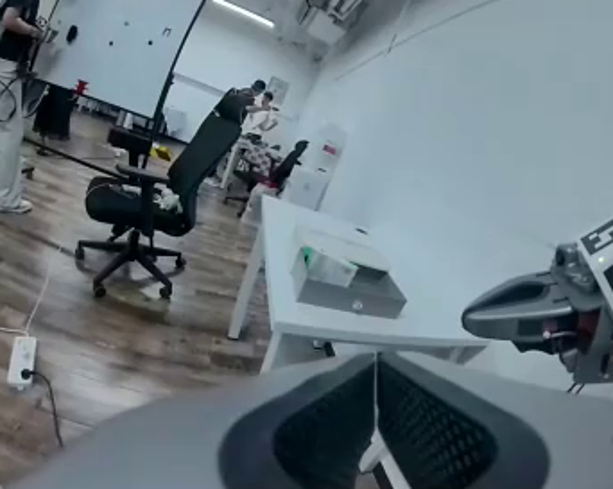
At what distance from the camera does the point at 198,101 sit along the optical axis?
481.3cm

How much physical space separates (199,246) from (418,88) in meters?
1.93

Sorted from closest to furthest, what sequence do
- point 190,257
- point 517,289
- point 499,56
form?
point 517,289 < point 499,56 < point 190,257

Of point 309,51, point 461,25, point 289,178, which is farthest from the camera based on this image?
point 309,51

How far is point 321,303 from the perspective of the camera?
52.3 cm

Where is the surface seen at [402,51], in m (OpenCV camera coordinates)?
(0.654, -1.461, 1.641)

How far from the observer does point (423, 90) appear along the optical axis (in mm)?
1270

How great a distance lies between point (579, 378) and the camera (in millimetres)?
163

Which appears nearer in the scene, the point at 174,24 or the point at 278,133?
the point at 174,24

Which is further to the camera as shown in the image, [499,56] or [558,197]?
[499,56]

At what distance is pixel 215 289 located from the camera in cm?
174.6

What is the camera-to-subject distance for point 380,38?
212.2 centimetres

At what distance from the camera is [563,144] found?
1.670 ft

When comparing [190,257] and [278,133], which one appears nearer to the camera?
[190,257]

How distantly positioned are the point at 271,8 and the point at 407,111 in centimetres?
430.8

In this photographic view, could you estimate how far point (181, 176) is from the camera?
1.48m

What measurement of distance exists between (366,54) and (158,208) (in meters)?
2.43

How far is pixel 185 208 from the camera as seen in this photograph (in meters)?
1.40

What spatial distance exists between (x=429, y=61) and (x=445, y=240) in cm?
115.6

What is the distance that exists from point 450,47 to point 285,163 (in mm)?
1903

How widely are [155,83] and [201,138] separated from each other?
52.7 cm

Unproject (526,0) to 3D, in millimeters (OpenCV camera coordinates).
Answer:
(876, -1064, 637)

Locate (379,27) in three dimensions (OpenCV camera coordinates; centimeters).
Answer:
(65.4, -229.4, 226.9)
